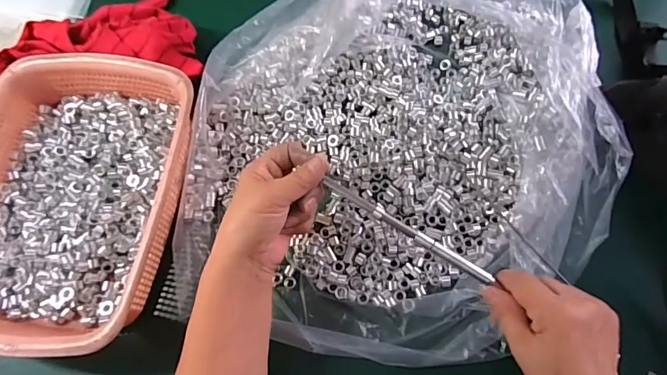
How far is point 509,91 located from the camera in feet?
1.56

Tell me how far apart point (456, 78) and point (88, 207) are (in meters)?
0.43

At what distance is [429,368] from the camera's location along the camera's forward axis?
1.377 ft

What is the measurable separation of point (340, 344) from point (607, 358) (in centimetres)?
22.7

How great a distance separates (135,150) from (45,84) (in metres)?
0.13

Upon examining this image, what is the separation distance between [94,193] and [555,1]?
1.746 ft

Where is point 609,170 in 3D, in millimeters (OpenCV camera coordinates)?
(255, -16, 393)

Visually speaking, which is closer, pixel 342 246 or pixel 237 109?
pixel 342 246

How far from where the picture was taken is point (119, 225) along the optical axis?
0.49 m

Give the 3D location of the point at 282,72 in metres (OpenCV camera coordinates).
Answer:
(-0.058, -0.135, 0.528)

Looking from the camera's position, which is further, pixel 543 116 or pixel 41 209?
pixel 41 209

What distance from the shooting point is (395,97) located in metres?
0.51

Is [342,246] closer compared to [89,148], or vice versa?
[342,246]

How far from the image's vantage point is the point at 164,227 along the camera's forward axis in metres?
0.48

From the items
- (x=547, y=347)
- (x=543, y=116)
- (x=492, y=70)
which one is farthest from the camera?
(x=492, y=70)

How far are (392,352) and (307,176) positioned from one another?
0.18m

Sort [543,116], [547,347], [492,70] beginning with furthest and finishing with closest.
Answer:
1. [492,70]
2. [543,116]
3. [547,347]

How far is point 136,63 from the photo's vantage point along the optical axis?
1.626ft

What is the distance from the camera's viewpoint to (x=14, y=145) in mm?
517

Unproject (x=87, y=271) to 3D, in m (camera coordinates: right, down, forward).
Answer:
(-0.246, 0.084, 0.475)

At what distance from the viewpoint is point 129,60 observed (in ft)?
1.63

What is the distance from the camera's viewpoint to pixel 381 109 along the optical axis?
20.32 inches

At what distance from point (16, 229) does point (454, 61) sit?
0.52 metres
